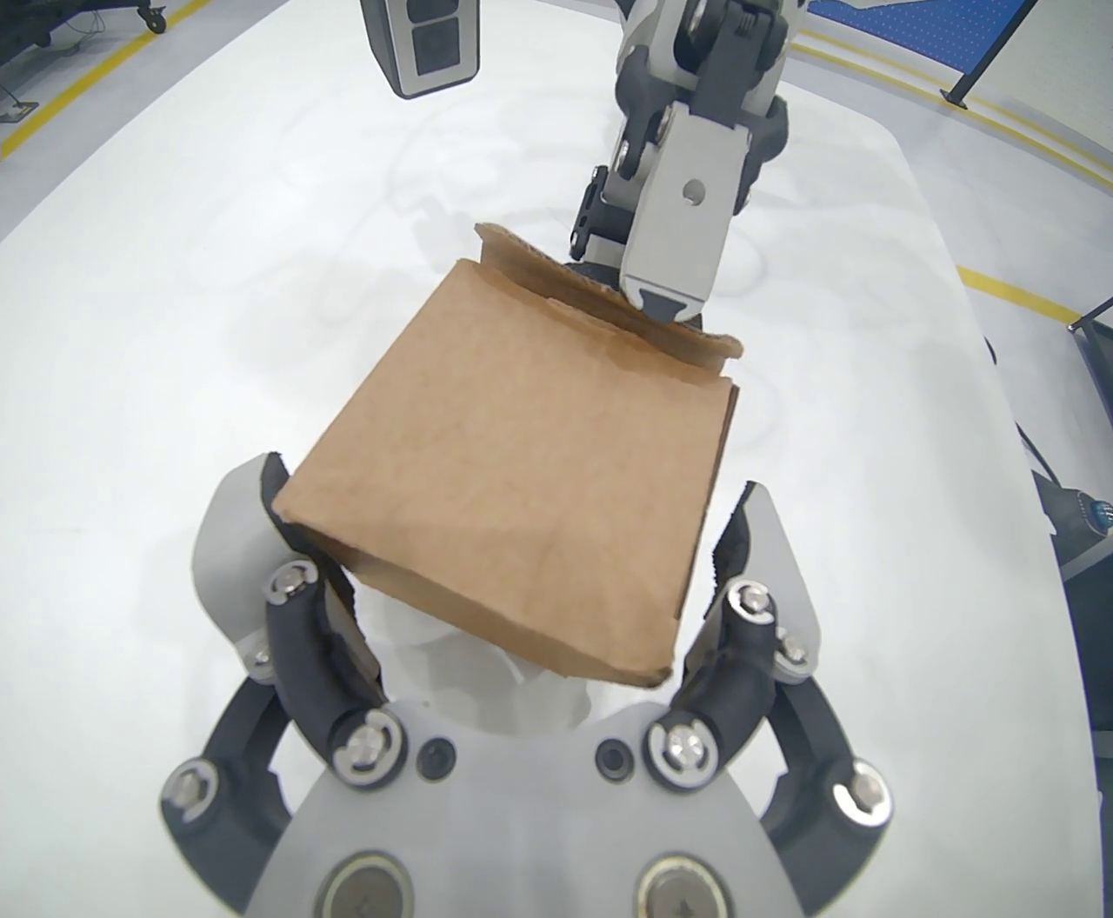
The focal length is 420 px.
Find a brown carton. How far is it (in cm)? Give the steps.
Position in the image: (516, 476)
Opposite edges: (370, 375), (699, 533)
Size in pixels = √((699 - 370)² + (533 - 375)²) = 365 px
Actual size ≈ 8.3 cm
Depth = focal length × actual size / size in pixels = 420 × 8.3 / 365 = 9.6 cm
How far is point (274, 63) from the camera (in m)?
0.279
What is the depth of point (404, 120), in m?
0.268
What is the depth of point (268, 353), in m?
0.182
